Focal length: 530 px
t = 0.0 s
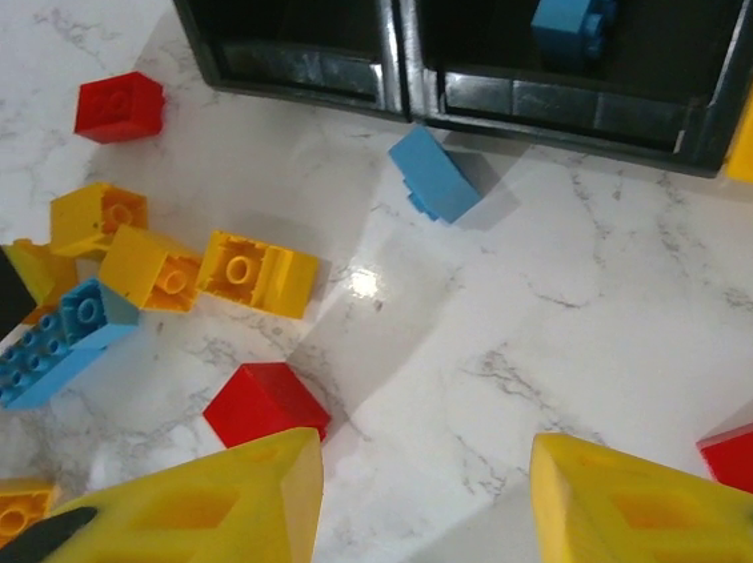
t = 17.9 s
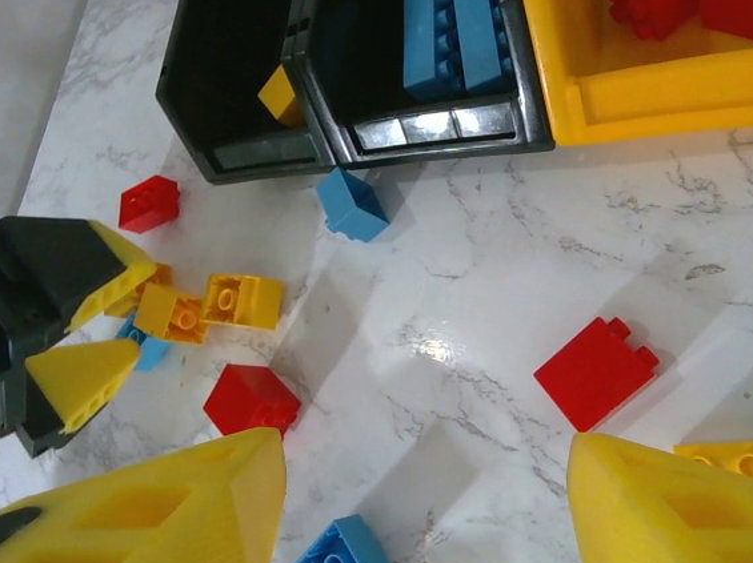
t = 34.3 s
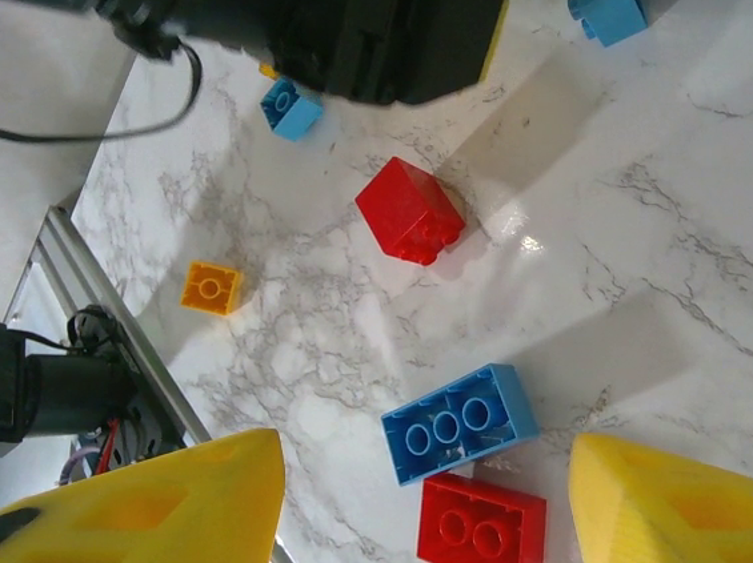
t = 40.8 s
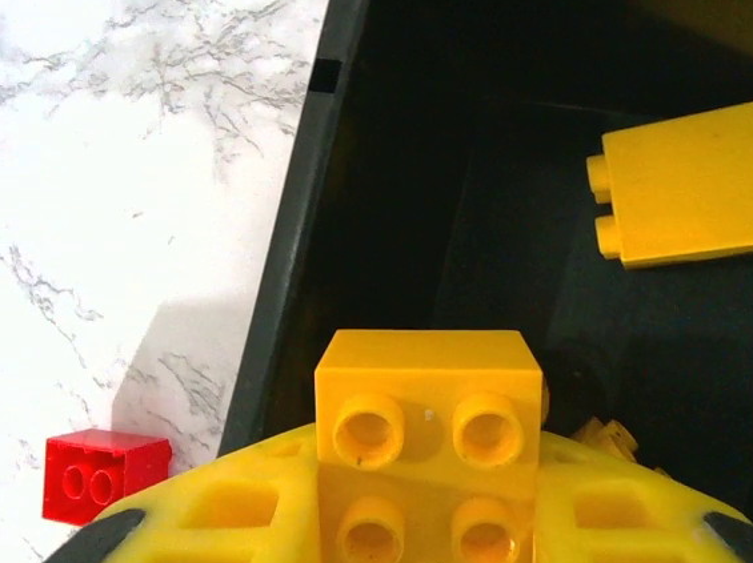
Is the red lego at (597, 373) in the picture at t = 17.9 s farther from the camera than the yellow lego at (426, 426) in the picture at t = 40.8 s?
yep
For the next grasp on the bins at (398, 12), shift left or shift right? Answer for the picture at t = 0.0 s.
left
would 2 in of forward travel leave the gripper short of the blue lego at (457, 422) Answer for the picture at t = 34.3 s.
yep
